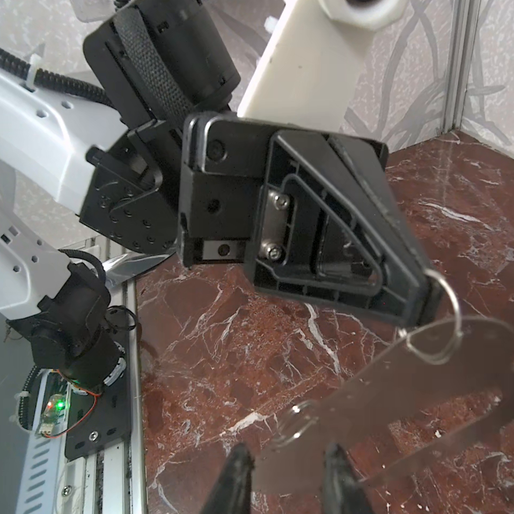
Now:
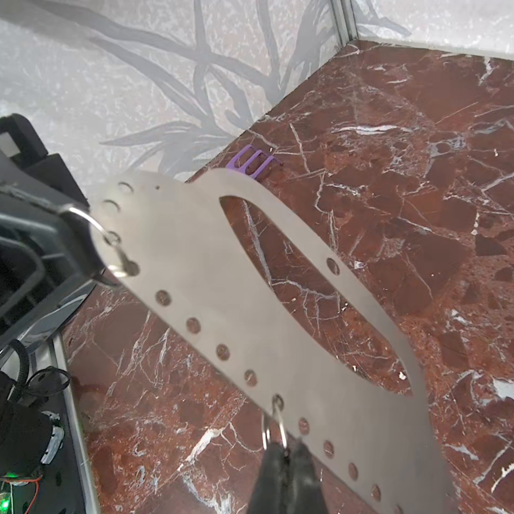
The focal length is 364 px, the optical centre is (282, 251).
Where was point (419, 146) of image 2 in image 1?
[497, 246]
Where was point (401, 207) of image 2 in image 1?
[469, 292]
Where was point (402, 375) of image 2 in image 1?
[437, 433]
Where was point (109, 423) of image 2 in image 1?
[165, 373]
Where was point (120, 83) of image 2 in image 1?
hidden
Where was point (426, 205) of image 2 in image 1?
[492, 299]
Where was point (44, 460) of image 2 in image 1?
[106, 381]
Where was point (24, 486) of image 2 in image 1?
[83, 396]
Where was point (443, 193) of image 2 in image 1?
[510, 295]
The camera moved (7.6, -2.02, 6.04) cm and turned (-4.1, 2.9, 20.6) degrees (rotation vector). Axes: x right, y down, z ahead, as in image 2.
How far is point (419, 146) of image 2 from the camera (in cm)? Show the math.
Same point in image 1: (497, 246)
Lens distortion: small, but non-square pixels can throw off triangulation
Depth ≈ 47.1 cm
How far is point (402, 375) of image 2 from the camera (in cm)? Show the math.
Same point in image 1: (437, 433)
Lens distortion: small, but non-square pixels can throw off triangulation
Depth ≈ 31.7 cm
